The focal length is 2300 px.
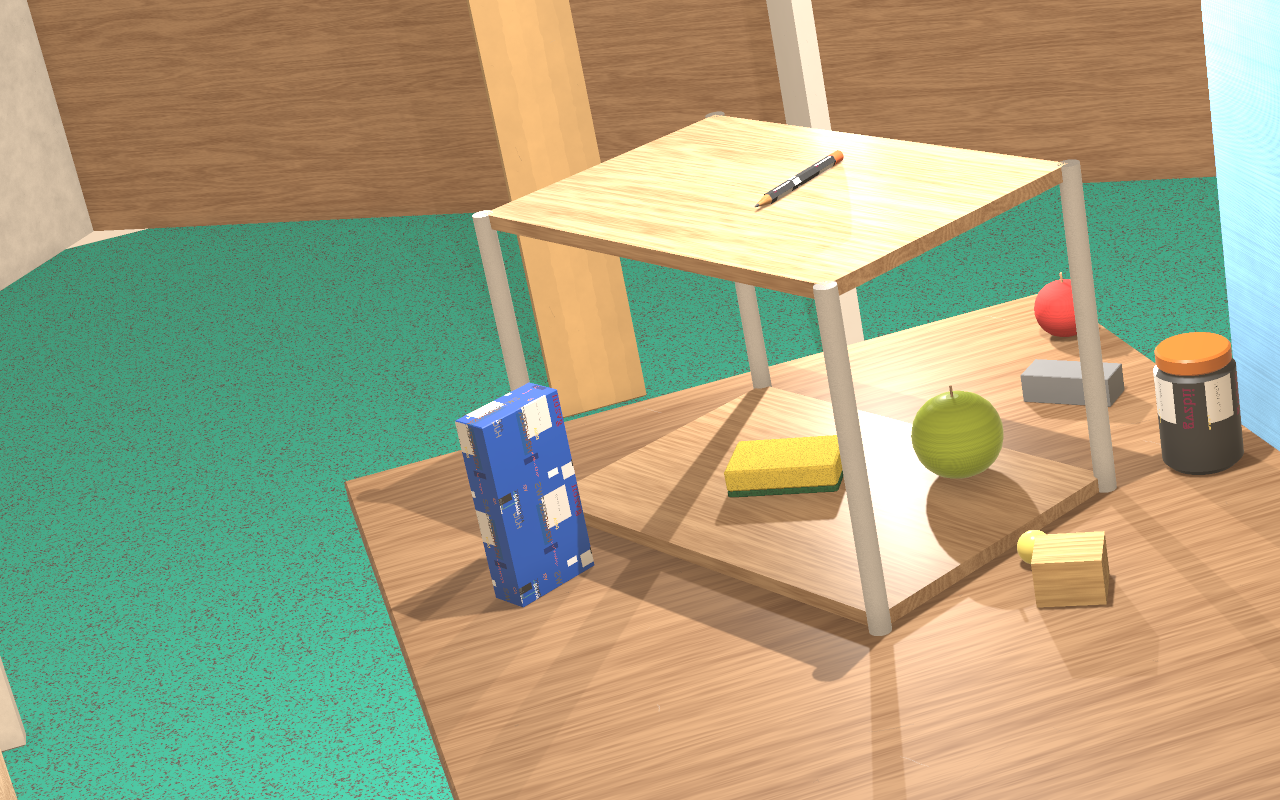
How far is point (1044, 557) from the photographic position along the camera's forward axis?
1.847 m

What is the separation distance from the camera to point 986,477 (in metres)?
2.059

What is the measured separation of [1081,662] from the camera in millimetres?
1766

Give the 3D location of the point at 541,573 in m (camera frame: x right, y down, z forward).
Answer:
(-0.087, 0.153, 2.028)

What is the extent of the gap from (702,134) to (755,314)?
8.53 inches

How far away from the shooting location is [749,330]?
2.317 m

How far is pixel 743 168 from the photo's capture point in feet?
6.769

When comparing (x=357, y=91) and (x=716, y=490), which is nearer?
(x=716, y=490)

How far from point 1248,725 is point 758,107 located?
4.069 m

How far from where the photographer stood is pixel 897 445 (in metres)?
2.156

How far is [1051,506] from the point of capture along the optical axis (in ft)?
6.511

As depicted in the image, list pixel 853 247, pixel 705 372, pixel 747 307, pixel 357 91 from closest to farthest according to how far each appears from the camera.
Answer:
pixel 853 247 → pixel 747 307 → pixel 705 372 → pixel 357 91

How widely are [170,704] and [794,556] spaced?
2.082m

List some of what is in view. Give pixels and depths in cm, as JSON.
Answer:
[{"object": "sponge", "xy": [784, 467], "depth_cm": 209.3}, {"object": "block", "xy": [1070, 569], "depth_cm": 183.5}]

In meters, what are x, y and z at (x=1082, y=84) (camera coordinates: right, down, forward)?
(1.014, -0.723, 5.274)

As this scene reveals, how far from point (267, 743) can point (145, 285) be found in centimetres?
257.5

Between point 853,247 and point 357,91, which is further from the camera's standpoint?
point 357,91

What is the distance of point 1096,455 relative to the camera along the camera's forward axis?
6.587ft
